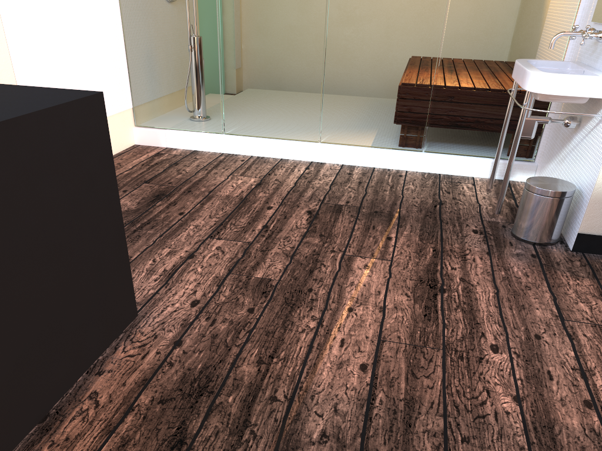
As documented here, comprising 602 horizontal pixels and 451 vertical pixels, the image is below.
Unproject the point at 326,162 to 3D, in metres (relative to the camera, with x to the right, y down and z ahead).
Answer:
(0.17, -0.57, 3.55)

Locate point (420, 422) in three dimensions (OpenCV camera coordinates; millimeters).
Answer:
(330, 487, 1438)

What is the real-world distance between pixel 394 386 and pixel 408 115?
2184mm

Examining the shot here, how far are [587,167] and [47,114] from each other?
7.29 ft

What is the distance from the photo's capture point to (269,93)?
344cm

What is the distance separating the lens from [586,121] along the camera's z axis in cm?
250

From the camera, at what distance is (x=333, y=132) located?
136 inches

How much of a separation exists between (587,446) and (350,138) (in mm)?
2461

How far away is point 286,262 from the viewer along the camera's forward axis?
7.32ft

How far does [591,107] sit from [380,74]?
124 cm

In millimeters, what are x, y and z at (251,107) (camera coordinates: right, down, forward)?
(-331, -934, 3509)

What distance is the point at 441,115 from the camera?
326 centimetres

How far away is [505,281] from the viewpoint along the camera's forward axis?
2.14 metres

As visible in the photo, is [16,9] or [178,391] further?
[16,9]

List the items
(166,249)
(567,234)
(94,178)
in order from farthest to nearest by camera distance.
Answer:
(567,234) → (166,249) → (94,178)

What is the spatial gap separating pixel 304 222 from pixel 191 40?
162 cm

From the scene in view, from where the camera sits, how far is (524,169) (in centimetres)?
328

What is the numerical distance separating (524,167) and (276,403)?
250 cm

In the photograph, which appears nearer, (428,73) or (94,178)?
(94,178)

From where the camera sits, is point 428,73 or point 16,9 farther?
point 428,73

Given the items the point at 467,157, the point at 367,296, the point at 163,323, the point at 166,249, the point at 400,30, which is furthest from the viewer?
the point at 467,157

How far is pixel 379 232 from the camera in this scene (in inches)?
100

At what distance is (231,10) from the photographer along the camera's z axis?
3260 millimetres
